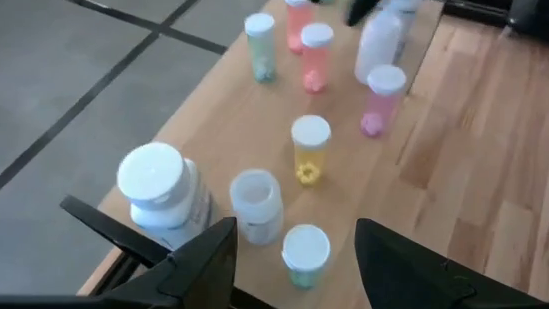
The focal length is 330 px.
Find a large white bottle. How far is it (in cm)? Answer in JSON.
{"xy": [383, 28], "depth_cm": 27.4}
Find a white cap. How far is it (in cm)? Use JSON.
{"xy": [316, 34], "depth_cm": 27.2}
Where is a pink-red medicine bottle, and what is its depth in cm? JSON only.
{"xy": [305, 13], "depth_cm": 31.4}
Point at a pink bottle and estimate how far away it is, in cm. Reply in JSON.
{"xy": [387, 78], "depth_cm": 24.3}
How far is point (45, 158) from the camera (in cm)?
154.8
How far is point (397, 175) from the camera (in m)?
0.434
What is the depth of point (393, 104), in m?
0.259
